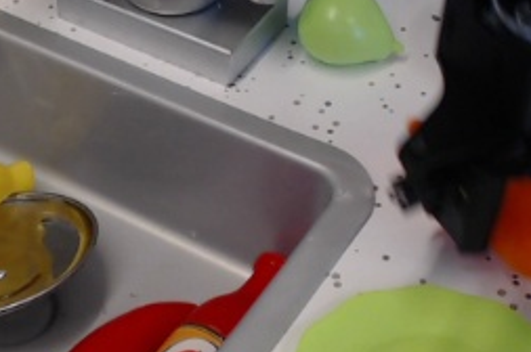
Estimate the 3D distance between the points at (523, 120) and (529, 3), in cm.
4.4
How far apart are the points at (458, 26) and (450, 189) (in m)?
0.055
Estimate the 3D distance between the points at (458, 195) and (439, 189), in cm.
0.9
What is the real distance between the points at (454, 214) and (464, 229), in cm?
1.8
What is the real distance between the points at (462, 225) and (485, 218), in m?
0.008
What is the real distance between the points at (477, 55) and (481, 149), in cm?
3.1
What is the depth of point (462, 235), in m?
0.446
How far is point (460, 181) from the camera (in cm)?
42.4
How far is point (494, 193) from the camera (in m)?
0.427
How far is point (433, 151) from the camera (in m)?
0.408
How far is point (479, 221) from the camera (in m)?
0.437
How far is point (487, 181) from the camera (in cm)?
42.0
